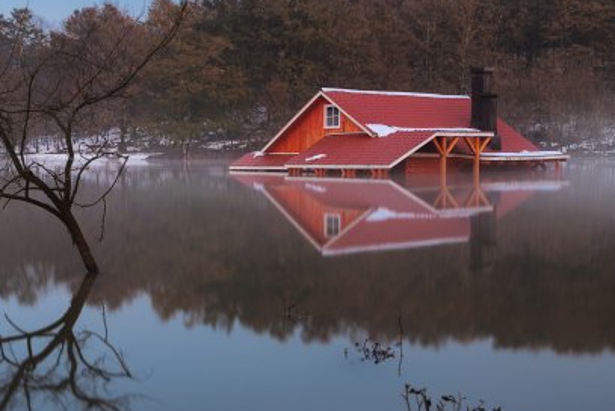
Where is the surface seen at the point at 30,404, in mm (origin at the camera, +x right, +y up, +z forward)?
(-1827, -1312, 6332)

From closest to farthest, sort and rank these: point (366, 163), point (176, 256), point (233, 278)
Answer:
1. point (233, 278)
2. point (176, 256)
3. point (366, 163)

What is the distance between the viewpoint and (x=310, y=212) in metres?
19.8

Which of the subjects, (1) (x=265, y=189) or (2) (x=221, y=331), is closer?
(2) (x=221, y=331)

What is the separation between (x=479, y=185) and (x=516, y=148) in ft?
24.2

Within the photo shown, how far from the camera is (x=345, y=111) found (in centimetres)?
3469

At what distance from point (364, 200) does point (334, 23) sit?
108ft

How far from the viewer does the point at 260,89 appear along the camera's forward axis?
53022 millimetres

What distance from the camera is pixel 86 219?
1989 cm

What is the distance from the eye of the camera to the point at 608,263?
12466 millimetres

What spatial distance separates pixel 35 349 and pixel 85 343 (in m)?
0.42

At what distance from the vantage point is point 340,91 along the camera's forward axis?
36.1m

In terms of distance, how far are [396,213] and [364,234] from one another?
382cm

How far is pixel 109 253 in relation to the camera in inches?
564

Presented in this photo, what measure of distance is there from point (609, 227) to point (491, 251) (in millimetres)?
4288

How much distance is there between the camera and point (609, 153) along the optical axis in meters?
51.3

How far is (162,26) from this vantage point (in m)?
58.0

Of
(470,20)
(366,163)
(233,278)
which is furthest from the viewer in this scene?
(470,20)

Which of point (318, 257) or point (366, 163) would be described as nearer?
point (318, 257)

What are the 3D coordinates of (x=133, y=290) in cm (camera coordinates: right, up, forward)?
(-196, -96, 1091)

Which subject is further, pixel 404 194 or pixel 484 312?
pixel 404 194

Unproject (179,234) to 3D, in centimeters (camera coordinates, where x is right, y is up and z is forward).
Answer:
(-219, -50, 1653)

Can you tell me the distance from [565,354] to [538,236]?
8.04m
